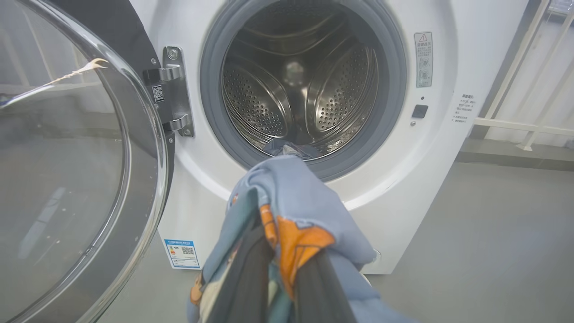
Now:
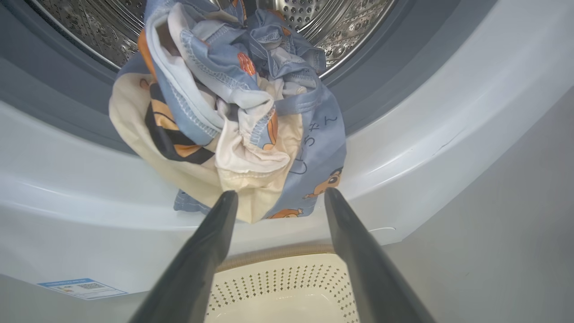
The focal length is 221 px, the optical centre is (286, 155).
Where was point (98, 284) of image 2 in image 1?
[192, 249]
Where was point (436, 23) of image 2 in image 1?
[373, 131]
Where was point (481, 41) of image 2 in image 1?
[393, 138]
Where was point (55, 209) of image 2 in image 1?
[216, 186]
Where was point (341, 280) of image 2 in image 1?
hidden
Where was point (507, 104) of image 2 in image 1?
[415, 164]
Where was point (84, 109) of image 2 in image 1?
[244, 148]
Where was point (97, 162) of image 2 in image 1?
[242, 168]
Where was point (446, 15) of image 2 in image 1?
[376, 129]
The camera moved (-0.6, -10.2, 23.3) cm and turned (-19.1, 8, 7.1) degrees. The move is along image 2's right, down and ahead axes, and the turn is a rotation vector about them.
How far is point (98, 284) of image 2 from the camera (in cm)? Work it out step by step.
In image 1: (192, 249)
Lens distortion: too large to triangulate
Depth ≈ 28.9 cm
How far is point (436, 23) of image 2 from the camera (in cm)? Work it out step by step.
In image 1: (373, 131)
Lens distortion: too large to triangulate
Depth ≈ 13.1 cm
